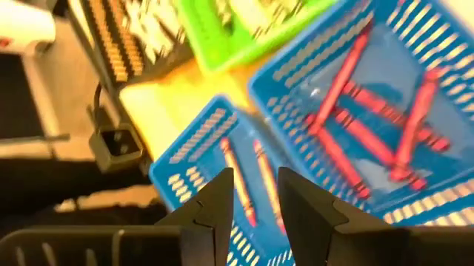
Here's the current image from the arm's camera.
approach-axis distance from the jaw tips to the red crayon at (428, 89) (centimetres): 6.0
the green tray at (226, 50) axial distance ahead of gripper (centimetres): 14.1
the blue tray at (420, 41) horizontal offset from tool tip (centimetres; count right as positive): +10.6
TCP to the blue tray at (420, 41) along tool axis (centimetres): 6.5
